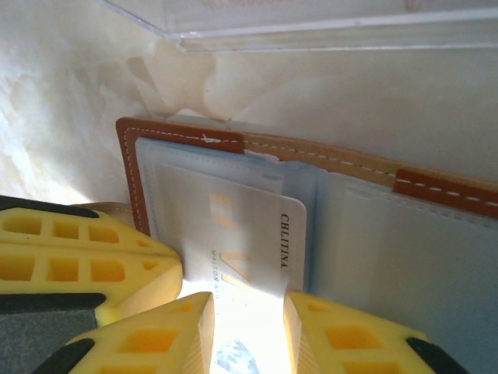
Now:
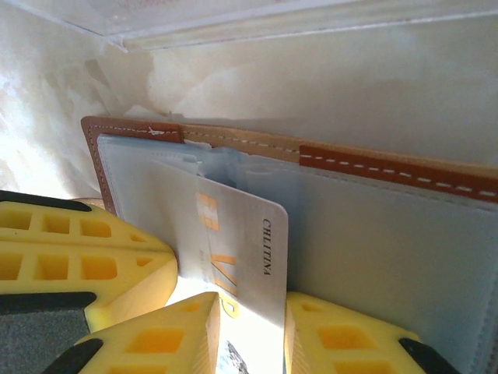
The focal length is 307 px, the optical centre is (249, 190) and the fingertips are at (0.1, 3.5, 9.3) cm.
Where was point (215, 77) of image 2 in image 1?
[293, 86]
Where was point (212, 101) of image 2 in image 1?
[285, 111]
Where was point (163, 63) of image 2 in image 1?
[227, 66]
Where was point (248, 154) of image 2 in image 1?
[327, 171]
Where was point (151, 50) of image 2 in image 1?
[215, 51]
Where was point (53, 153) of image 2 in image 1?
[72, 152]
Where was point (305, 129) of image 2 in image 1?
[396, 149]
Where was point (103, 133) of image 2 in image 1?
[142, 137]
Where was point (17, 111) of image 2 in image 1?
[33, 105]
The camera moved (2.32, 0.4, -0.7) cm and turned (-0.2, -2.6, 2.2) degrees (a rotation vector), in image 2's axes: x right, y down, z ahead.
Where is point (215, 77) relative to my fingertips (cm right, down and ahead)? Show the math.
Same point in image 1: (293, 86)
Lens distortion: small
Corrected for the turn = (293, 86) rotated by (0.2, 2.6, -2.2) degrees = (303, 82)
Disparity in x = 303 - 215 = 88 px
Pixels from centre = 303 - 249 = 54 px
Depth = (focal length * move right - pixels from centre * move ahead) / disparity = (307 * 2.32 - 54 * (-0.7)) / 88 = (712.24 - (-37.8)) / 88 = 750.04 / 88 = 8.5 cm
Right of the camera = (x - centre x) * depth / focal length = (215 - 249) * 8.5 / 307 = -0.9 cm
Down from the camera = (y - centre y) * depth / focal length = (77 - 190) * 8.5 / 307 = -3.1 cm
From the fingertips = (right, down, depth) - fingertips = (-0.9, -3.1, 8.5) - (0.1, 3.5, 9.3) = (-1.0, -6.6, -0.8) cm
Between the fingers? no
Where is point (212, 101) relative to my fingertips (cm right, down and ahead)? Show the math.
Same point in image 1: (285, 111)
Lens distortion: small
Corrected for the turn = (285, 111) rotated by (0.2, 2.6, -2.2) degrees = (296, 108)
Disparity in x = 296 - 212 = 84 px
Pixels from centre = 296 - 249 = 47 px
Depth = (focal length * move right - pixels from centre * move ahead) / disparity = (307 * 2.32 - 47 * (-0.7)) / 84 = (712.24 - (-32.9)) / 84 = 745.14 / 84 = 8.9 cm
Right of the camera = (x - centre x) * depth / focal length = (212 - 249) * 8.9 / 307 = -1.1 cm
Down from the camera = (y - centre y) * depth / focal length = (101 - 190) * 8.9 / 307 = -2.6 cm
From the fingertips = (right, down, depth) - fingertips = (-1.1, -2.6, 8.9) - (0.1, 3.5, 9.3) = (-1.2, -6.1, -0.4) cm
Between the fingers? no
